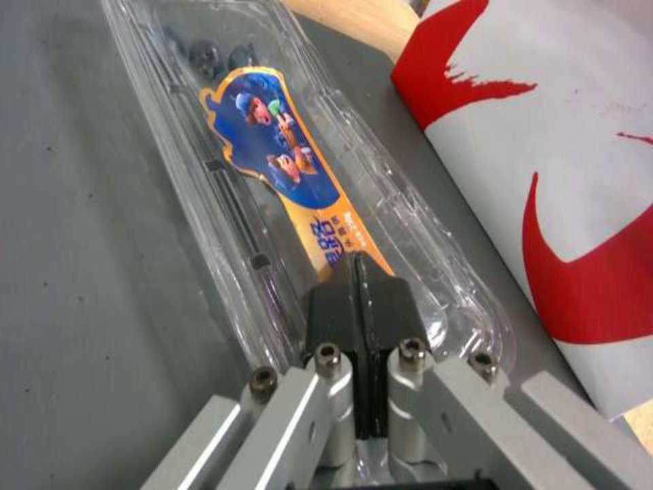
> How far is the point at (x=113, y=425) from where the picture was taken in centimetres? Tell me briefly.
8.7 cm or so.
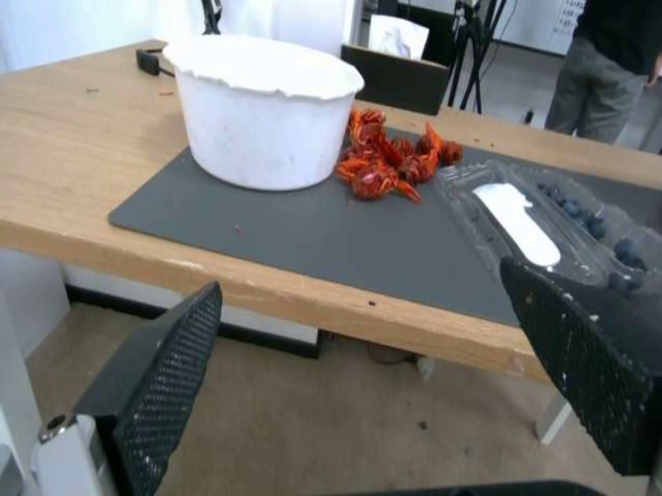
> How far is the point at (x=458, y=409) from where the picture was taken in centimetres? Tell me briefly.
119.0 cm or so.
